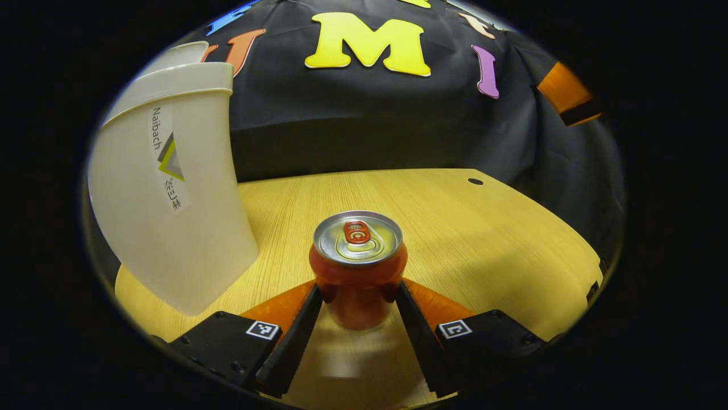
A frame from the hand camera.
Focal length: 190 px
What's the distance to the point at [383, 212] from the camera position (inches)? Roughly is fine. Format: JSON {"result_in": 13}
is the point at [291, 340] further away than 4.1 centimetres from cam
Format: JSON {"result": true}
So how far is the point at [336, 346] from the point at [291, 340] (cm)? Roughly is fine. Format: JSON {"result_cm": 9}
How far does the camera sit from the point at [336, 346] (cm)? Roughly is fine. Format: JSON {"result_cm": 12}
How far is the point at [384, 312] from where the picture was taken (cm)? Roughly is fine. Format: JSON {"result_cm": 13}
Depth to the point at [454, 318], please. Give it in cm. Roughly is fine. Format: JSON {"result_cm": 8}
